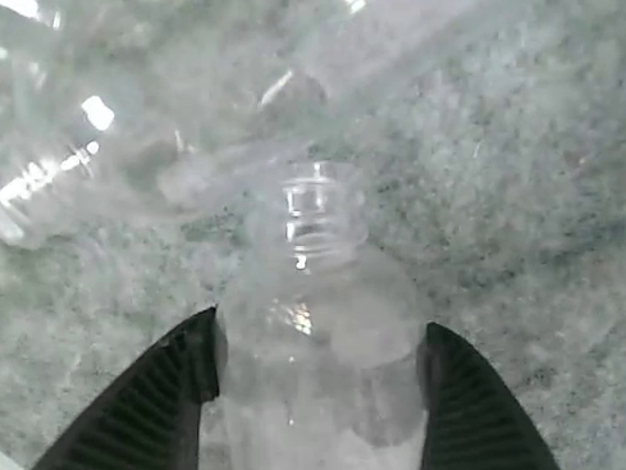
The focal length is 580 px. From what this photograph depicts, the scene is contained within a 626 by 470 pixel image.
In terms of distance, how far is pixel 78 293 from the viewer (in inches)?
5.59

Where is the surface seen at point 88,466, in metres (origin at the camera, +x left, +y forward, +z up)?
(0.033, 0.085, -0.034)

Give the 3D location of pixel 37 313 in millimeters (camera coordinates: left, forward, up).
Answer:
(69, 143, -19)

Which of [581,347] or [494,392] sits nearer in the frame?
[494,392]

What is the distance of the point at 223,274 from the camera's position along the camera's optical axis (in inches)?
5.59

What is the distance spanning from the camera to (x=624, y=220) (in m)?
0.135

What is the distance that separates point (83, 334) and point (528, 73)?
12.0 cm

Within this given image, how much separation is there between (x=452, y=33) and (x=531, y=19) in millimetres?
15

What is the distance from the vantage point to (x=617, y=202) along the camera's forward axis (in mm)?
134

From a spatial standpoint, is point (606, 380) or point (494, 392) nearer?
point (494, 392)

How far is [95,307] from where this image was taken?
0.143m

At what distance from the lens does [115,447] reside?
90mm

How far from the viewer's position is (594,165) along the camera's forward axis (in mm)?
130

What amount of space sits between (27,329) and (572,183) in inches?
5.30

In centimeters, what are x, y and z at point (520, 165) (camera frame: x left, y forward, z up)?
(-4.5, 12.8, 1.5)

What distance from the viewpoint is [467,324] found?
14.1 centimetres

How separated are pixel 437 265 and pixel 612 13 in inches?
2.45

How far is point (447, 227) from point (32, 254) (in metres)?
0.098

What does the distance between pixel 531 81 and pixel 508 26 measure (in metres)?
0.012

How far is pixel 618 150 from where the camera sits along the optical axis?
129 mm
